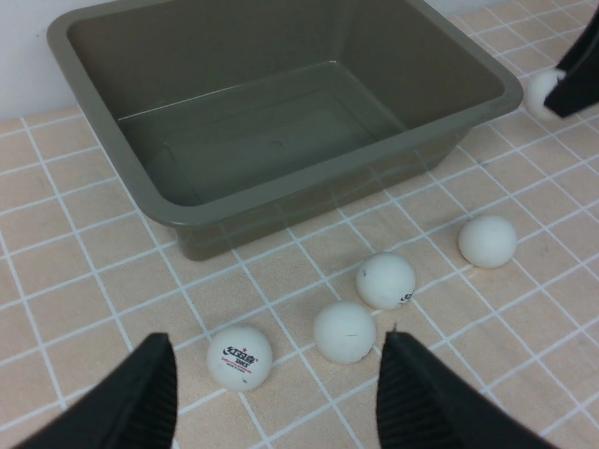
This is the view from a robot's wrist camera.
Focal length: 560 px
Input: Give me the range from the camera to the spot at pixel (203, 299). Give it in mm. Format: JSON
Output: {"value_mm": 377}
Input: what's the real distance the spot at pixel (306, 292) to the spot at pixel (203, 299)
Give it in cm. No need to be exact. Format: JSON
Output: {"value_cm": 7}
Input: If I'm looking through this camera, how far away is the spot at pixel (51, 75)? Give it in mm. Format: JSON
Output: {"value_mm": 468}
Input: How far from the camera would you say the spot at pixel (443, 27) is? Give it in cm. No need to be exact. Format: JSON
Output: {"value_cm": 49}
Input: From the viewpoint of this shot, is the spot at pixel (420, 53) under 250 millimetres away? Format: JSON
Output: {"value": false}
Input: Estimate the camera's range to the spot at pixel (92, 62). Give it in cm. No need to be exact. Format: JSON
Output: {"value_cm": 44}
